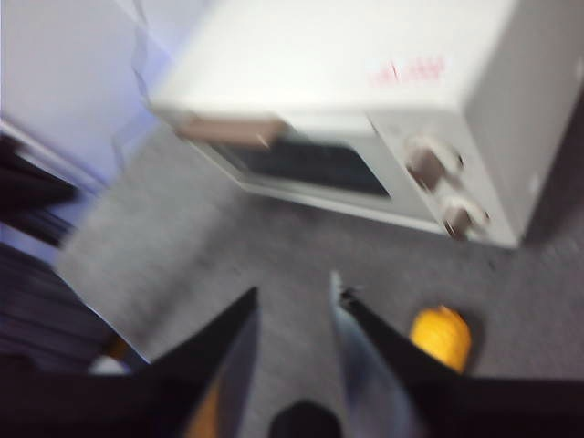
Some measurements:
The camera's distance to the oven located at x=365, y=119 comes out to 265mm.
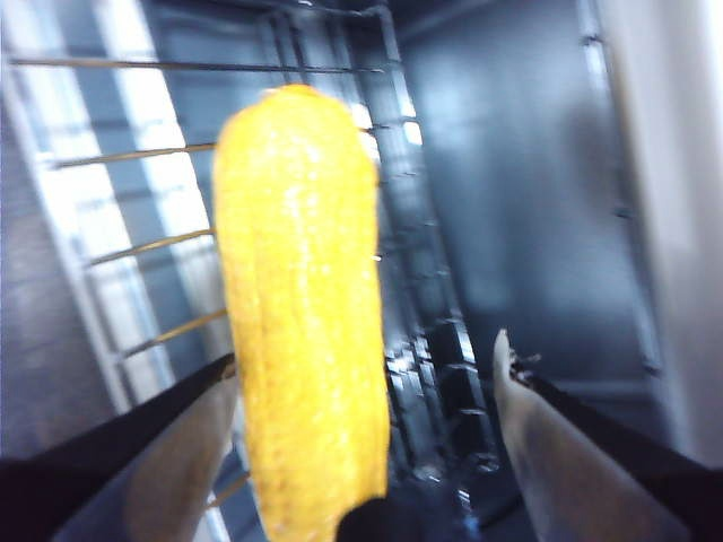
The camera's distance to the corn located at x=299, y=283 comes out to 126mm.
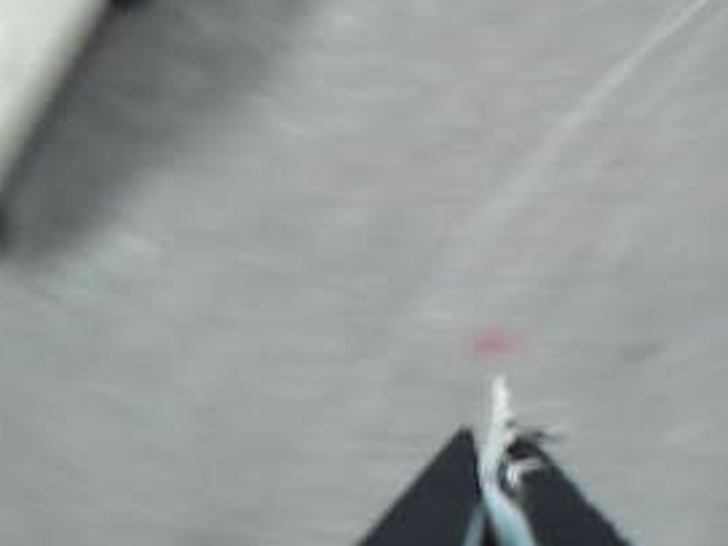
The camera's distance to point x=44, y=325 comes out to 331mm.
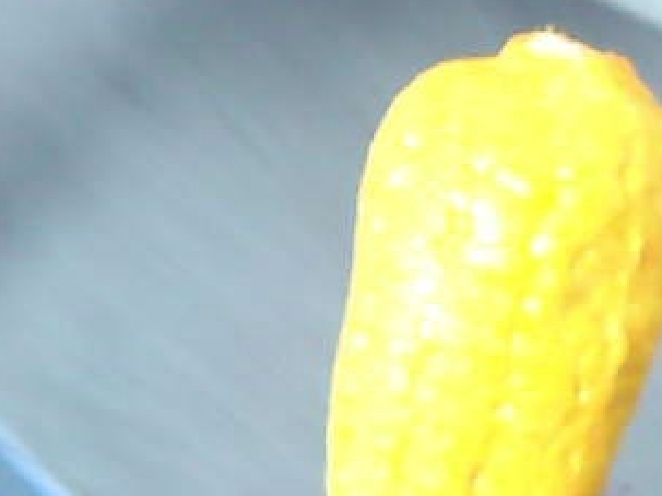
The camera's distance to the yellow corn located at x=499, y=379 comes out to 99mm.
